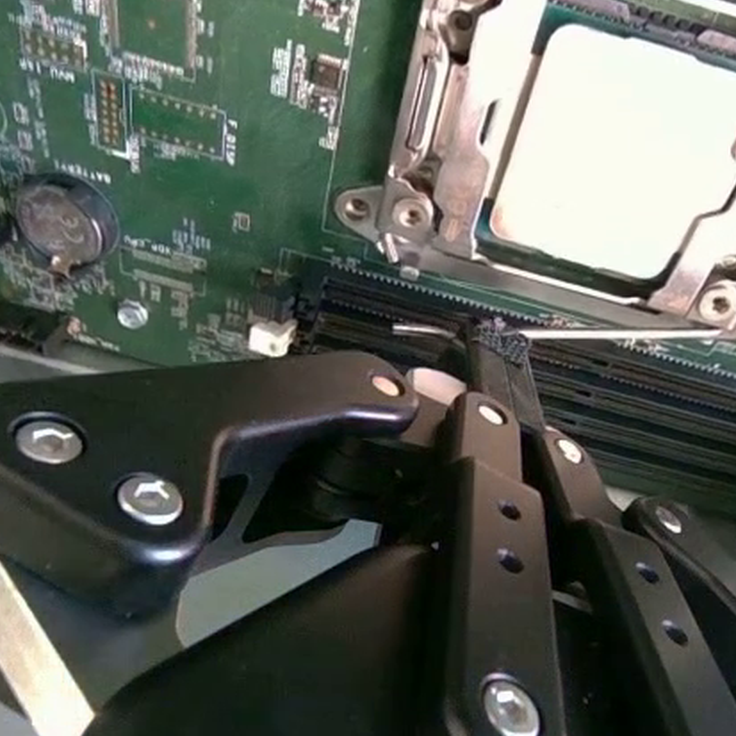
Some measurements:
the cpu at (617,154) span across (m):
0.043
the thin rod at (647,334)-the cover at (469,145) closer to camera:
cover
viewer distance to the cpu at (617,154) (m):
0.133
